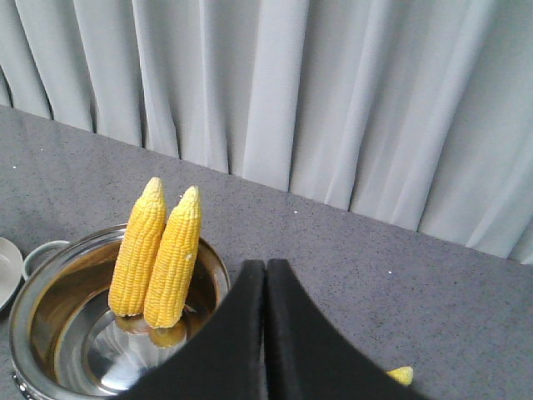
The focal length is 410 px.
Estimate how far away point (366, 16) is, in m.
0.577
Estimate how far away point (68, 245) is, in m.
0.508
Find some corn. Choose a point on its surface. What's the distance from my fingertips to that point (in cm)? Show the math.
Where the fingertips would meet: at (267, 289), depth ~ 12.0 cm
Corn: at (145, 228), depth ~ 49.5 cm
Ahead = object depth - fingertip depth = 49.5 - 12.0 = 37.5 cm
Right of the fingertips ~ -14.6 cm
Down from the fingertips ~ 2.0 cm
Total distance = sqrt(ahead**2 + right**2 + down**2) = sqrt(37.5**2 + (-14.6)**2 + 2.0**2) = 40.3 cm
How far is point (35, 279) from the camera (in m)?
0.469
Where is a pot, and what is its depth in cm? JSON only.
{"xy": [77, 352], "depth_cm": 47.1}
